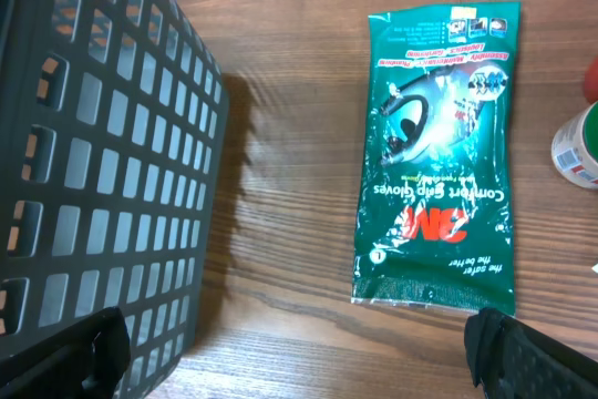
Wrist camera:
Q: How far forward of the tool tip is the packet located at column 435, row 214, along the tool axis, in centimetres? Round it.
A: 22 centimetres.
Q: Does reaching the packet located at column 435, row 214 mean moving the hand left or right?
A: Right.
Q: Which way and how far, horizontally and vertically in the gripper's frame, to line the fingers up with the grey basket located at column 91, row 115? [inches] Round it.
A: Left: 5 inches and up: 1 inch.
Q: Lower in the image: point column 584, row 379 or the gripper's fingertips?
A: In the image, point column 584, row 379 appears lower than the gripper's fingertips.
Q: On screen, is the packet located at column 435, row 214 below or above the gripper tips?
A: The packet located at column 435, row 214 appears above the gripper tips in the picture.
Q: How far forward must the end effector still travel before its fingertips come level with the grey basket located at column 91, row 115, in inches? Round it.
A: 5 inches.
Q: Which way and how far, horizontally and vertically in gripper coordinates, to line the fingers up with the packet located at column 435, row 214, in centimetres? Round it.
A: It's 12 centimetres right and 8 centimetres down in the gripper's frame.
